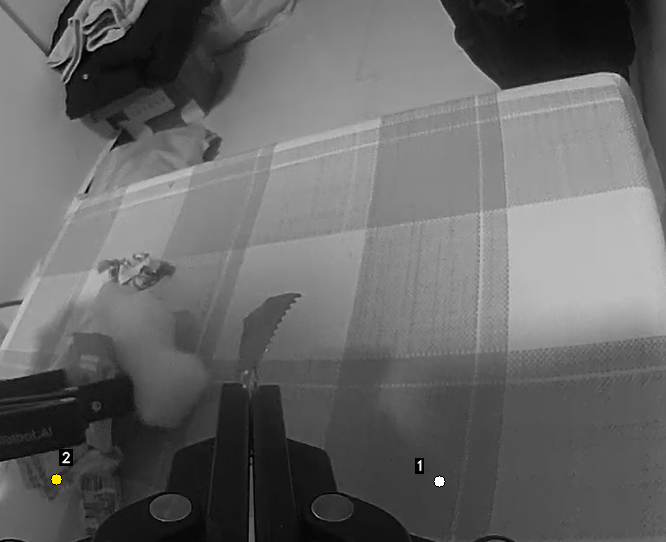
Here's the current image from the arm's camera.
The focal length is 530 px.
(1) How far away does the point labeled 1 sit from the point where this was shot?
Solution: 6.9 inches.
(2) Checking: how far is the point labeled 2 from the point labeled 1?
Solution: It comes to 8.2 inches.
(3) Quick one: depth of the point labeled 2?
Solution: It's 9.8 inches away.
